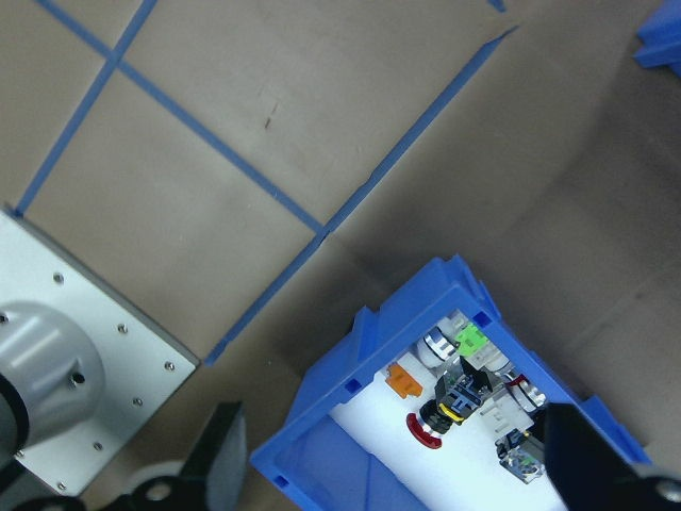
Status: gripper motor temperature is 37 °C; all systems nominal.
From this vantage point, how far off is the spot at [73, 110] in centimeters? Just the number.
45.0
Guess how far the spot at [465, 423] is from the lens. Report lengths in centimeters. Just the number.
44.9
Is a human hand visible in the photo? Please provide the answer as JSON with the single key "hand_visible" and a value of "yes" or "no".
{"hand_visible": "no"}
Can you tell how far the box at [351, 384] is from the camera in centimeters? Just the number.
33.7
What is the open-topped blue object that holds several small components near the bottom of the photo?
It is a plastic storage bin.
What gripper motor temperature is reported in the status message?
The reported gripper motor temperature is 37 °C.
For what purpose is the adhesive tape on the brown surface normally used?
Masking or marking surfaces
